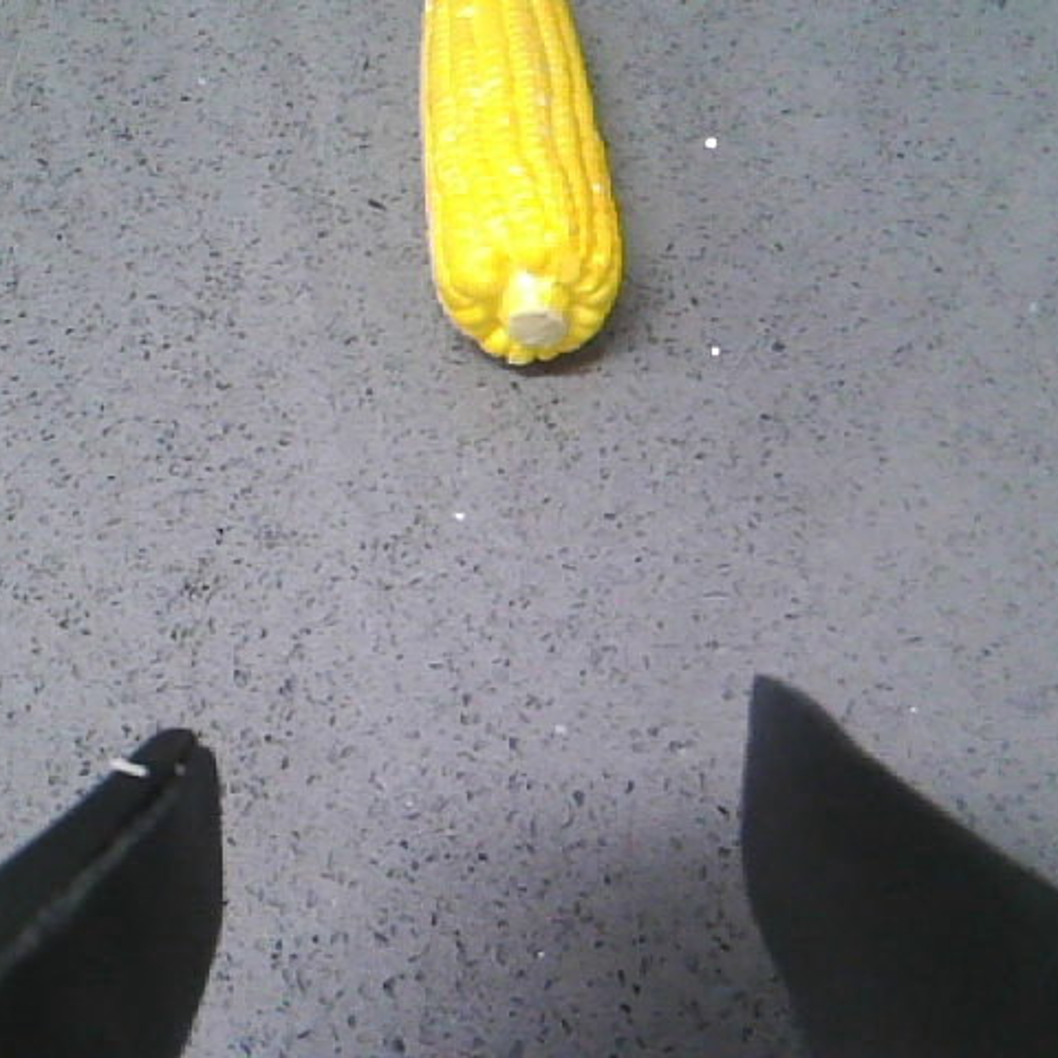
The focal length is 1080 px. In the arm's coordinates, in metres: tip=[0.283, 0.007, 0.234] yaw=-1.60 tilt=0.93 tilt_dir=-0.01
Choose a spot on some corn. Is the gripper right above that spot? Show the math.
Corn: at (521, 208)
Spot straight below the gripper: (515, 994)
Error right in the picture: about 0.009 m
Error up in the picture: about 0.170 m
Picture right, in the arm's axes = (cos(yaw), sin(yaw)) = (cos(-1.60), sin(-1.60)) = (-0.029, -1.000)
Picture up, in the arm's axes = (-sin(yaw), cos(yaw)) = (1.000, -0.029)
Move = error right * picture right + error up * picture up = 0.009 * (-0.029, -1.000) + 0.170 * (1.000, -0.029) = (0.170, -0.014) m
Target = tip + move = (0.283, 0.007) + (0.170, -0.014) = (0.453, -0.007) m
Distance to move = sqrt(0.170^2 + (-0.014)^2) = 0.171 m
Lined up (within 0.02 m)? 0.171 >= 0.02, so no
